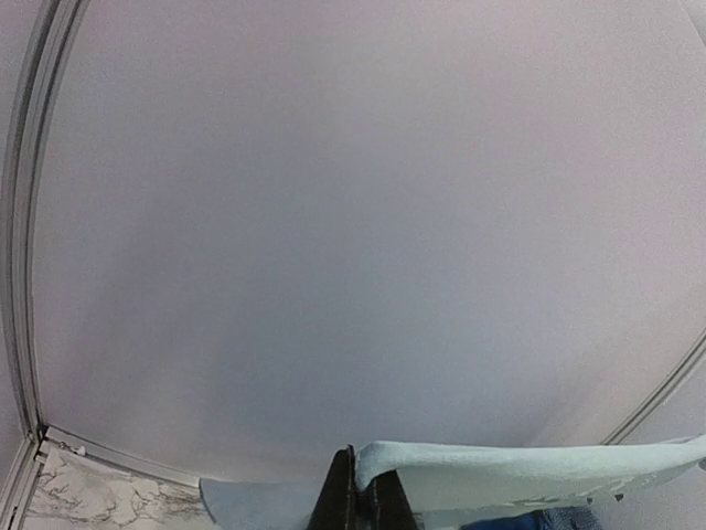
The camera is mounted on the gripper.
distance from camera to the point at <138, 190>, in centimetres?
28.9 cm
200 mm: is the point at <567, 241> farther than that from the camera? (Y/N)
Y
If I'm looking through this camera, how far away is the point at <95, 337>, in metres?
0.355 m
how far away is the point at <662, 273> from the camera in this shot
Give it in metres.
0.470 m
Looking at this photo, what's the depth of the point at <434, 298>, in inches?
15.9 in
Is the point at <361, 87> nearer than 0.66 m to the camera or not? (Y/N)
Y
